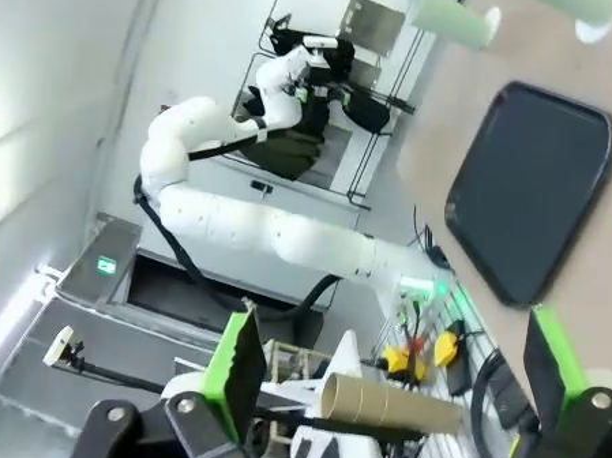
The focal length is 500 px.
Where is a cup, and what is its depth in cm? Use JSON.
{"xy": [435, 12], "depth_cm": 89.2}
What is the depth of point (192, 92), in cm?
405.2
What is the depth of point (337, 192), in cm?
453.4
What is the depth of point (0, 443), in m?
2.172
